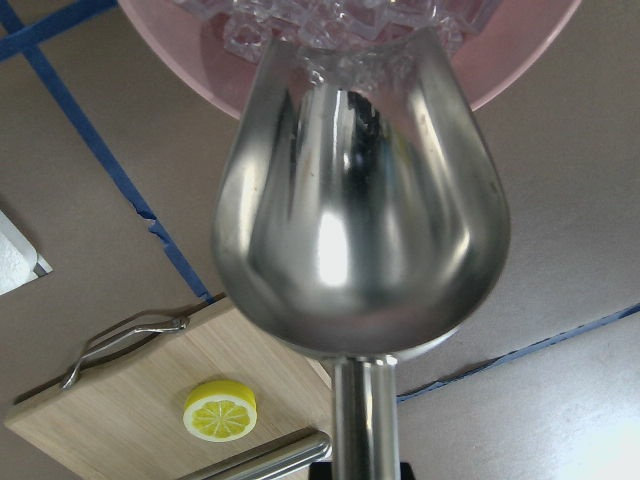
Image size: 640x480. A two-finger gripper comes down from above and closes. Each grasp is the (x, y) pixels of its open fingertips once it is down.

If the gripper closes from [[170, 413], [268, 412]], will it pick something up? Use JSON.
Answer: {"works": true}

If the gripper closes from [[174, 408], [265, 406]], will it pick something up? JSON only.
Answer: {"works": true}

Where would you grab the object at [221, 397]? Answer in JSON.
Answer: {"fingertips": [[171, 407], [268, 405]]}

